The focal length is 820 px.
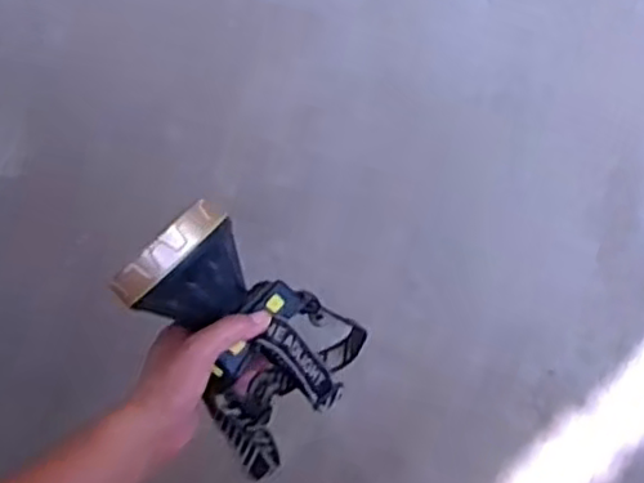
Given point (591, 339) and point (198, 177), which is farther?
point (198, 177)

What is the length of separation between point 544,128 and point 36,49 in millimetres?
1042

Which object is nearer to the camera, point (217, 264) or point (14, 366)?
point (217, 264)

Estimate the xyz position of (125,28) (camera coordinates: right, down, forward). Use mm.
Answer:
(-405, -439, 1685)

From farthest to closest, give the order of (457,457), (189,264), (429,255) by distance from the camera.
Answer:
(429,255), (457,457), (189,264)

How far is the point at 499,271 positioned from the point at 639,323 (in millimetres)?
276

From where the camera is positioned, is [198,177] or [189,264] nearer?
[189,264]

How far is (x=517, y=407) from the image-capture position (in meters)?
1.391

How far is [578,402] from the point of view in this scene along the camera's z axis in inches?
56.28

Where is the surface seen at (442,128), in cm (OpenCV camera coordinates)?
(24.0, -22.6, 161.1)

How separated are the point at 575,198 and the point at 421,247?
0.300 meters

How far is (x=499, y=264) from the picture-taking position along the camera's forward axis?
1.461 m

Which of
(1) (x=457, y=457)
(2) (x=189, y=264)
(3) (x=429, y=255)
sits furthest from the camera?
(3) (x=429, y=255)

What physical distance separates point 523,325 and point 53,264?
2.813ft

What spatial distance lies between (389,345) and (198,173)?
1.688ft

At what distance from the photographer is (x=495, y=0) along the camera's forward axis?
167.4 centimetres

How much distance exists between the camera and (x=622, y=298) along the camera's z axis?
1470 millimetres

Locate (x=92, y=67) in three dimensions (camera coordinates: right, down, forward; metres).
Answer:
(-0.464, -0.351, 1.653)

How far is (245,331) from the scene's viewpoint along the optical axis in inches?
23.15

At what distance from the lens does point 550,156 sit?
1.545m

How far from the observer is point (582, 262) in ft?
4.807

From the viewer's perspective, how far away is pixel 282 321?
0.606 m

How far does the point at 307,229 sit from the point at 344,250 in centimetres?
8.8
